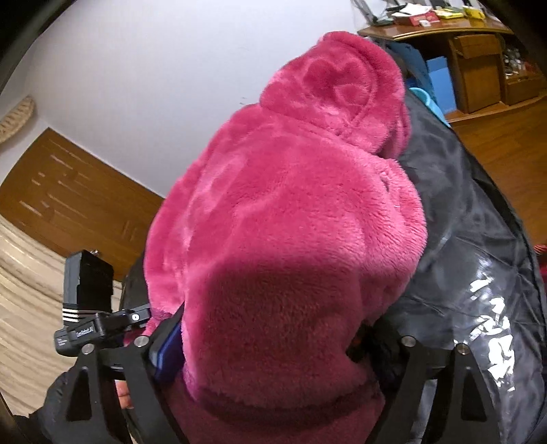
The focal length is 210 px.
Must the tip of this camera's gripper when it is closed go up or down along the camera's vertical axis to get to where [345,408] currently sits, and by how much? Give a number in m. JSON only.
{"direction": "down", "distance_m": 0.024}

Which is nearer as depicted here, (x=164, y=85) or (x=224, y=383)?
(x=224, y=383)

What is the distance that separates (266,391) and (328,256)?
0.047 m

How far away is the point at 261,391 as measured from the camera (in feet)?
0.175

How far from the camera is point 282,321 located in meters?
0.057

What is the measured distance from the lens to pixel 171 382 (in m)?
0.062

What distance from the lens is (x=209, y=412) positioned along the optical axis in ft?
0.178

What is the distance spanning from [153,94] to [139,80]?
16.3cm

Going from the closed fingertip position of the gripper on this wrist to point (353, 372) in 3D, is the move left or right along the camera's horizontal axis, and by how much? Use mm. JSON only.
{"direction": "right", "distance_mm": 26}

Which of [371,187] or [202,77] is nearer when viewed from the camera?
[371,187]

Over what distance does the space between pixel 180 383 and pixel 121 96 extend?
1.680 m

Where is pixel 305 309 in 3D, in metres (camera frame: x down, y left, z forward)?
(0.021, -0.009, 0.057)

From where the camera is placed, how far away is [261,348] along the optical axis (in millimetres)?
57

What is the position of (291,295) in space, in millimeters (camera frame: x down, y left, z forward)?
(17, -5, 58)

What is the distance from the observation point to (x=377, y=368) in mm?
66

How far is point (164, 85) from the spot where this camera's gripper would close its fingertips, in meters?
1.494

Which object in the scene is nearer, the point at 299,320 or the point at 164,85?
the point at 299,320

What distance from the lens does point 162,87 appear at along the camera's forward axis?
0.966 meters

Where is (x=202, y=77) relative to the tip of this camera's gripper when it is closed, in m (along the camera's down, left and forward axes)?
(-1.028, 0.449, 0.843)

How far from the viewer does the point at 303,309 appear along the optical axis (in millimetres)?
57

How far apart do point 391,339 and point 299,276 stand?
53 millimetres

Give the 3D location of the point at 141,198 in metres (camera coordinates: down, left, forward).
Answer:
(-0.302, 1.064, 1.420)

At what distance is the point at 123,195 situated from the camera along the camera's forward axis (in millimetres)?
1280

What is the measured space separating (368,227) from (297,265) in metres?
0.025

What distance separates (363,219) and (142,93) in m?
1.591
